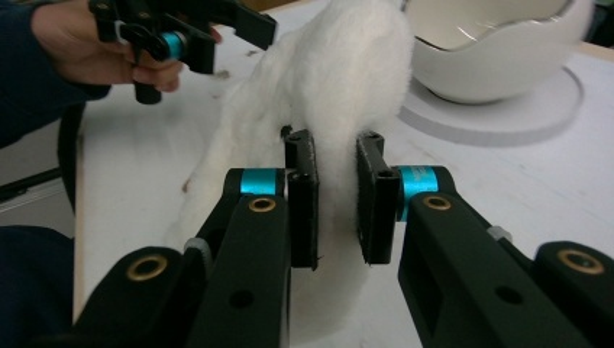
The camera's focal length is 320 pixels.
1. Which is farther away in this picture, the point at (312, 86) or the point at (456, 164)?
The point at (456, 164)
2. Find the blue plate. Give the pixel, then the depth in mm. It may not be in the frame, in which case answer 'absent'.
absent
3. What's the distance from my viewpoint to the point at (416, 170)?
91 millimeters
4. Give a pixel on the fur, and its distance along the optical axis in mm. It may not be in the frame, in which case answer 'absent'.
(339, 65), 107 millimeters
